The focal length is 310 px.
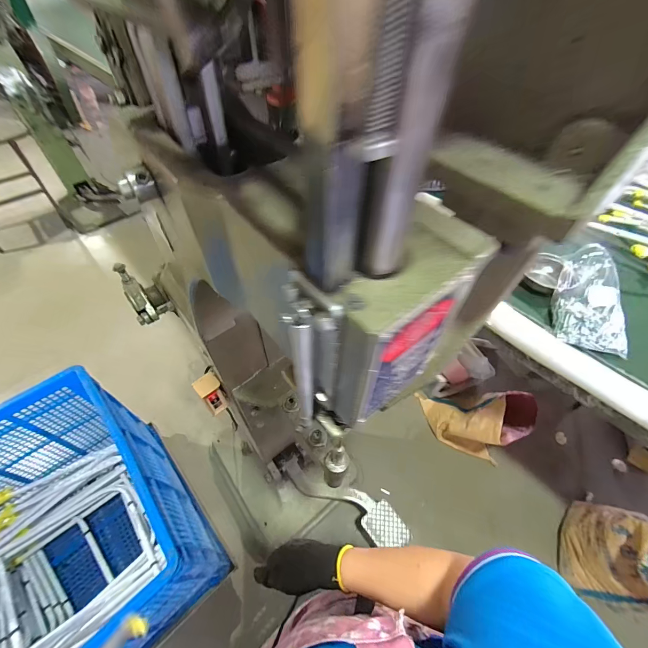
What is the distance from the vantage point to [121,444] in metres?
0.82

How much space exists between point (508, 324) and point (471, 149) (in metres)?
0.72

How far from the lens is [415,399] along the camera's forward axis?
1559mm

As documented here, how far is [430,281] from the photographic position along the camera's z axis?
0.501 feet

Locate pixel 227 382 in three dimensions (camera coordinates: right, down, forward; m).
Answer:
(-0.193, 0.116, 0.609)

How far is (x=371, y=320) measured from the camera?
5.45 inches

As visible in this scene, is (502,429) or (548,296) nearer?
(548,296)

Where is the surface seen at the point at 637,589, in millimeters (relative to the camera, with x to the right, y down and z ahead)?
(950, 803, 927)

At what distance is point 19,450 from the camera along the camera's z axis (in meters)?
1.01

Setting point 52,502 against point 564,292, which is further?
point 52,502

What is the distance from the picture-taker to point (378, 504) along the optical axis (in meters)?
1.16

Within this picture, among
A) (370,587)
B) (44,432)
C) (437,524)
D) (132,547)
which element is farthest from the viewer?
(437,524)

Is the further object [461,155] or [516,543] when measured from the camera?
[516,543]

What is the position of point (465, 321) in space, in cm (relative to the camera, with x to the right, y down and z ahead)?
(12.0, -0.2, 26.1)

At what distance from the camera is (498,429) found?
1165 millimetres

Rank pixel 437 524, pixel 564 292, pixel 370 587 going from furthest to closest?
pixel 437 524 → pixel 564 292 → pixel 370 587

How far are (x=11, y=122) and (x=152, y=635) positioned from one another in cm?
266.9

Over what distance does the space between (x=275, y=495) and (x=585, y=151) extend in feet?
4.38

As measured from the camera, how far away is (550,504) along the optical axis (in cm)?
130.6

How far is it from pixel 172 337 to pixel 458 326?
2.22m

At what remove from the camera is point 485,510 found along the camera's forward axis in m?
1.26

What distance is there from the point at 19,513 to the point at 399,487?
1.39 metres

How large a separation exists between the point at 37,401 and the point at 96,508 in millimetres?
539
